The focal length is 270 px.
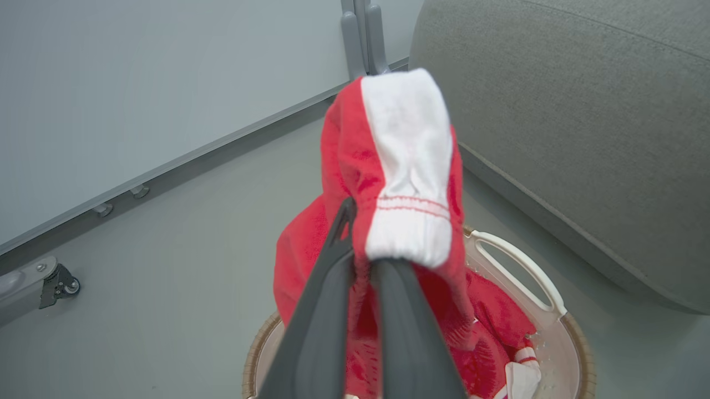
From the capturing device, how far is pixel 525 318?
0.297 m

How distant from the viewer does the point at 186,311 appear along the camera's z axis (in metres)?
0.450

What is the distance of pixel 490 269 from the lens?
0.318 meters

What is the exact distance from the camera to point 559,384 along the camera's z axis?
0.247 m

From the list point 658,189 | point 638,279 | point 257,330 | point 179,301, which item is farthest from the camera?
point 179,301

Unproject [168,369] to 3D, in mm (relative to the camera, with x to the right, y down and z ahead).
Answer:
(-284, 272, 396)

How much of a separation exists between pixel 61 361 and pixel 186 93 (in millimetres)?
517

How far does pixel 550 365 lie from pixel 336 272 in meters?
0.326

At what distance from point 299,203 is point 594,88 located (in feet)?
1.595

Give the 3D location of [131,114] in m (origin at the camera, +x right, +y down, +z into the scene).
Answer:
(-0.420, -0.144, 0.492)

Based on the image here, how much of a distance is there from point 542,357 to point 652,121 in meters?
0.259

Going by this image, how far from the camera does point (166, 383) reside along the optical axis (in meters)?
0.385

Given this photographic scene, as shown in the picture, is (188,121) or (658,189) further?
(188,121)

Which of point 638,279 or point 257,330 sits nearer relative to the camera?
point 638,279

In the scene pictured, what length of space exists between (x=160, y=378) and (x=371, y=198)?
0.513 m

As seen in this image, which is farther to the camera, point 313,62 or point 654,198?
point 313,62

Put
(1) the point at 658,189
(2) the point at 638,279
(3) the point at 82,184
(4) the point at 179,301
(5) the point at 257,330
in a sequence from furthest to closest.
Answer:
(3) the point at 82,184
(4) the point at 179,301
(5) the point at 257,330
(2) the point at 638,279
(1) the point at 658,189

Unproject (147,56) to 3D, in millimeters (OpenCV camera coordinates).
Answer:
(-361, -234, 455)

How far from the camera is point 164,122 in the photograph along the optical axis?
1.745ft

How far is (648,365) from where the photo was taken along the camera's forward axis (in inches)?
13.02

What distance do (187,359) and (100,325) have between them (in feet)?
0.646

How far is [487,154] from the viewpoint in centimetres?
41.9

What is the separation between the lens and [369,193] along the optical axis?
0.082 m
